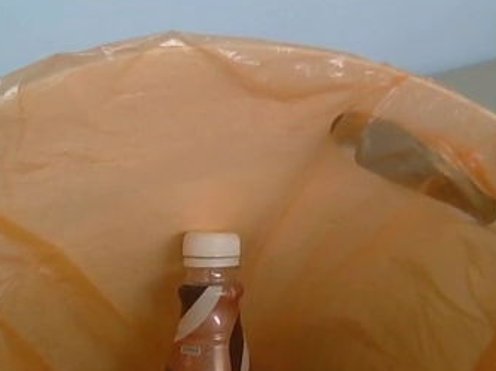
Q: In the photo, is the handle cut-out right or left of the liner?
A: Right.
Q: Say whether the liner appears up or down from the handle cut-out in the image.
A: Down.
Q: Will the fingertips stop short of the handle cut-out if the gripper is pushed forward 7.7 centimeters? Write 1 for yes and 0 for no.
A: 1
